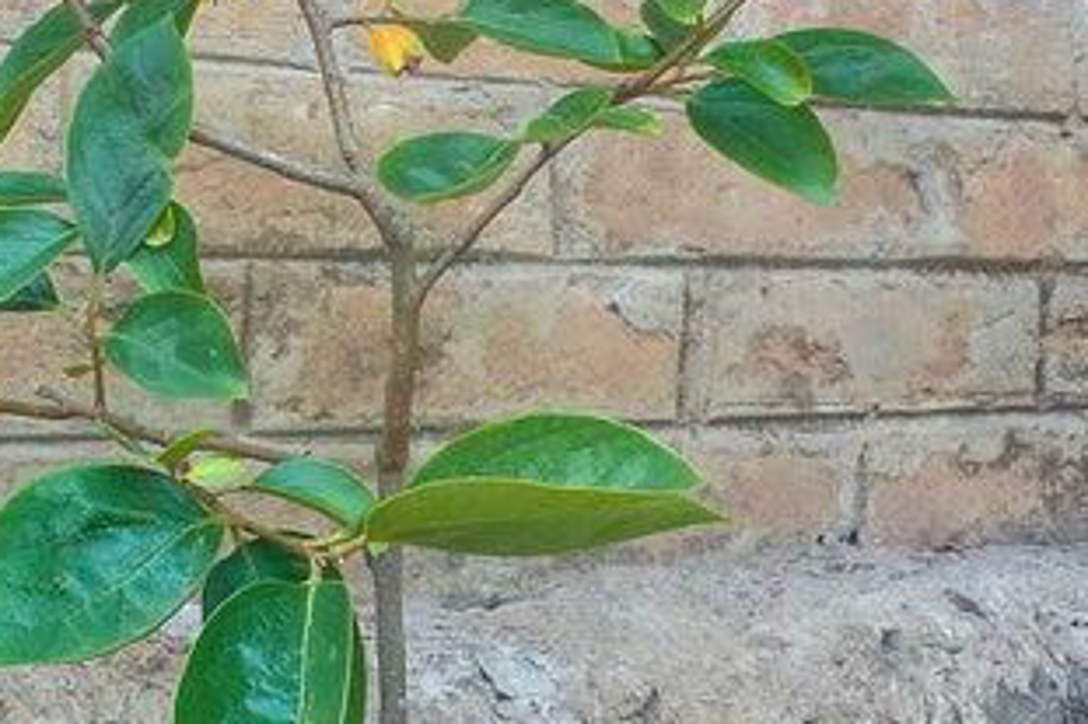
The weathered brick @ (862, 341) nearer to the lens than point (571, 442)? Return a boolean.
False
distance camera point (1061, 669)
1.80 metres
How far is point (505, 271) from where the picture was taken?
1.75 metres
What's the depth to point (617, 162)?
1.78 metres
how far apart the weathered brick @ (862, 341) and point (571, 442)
0.81 metres
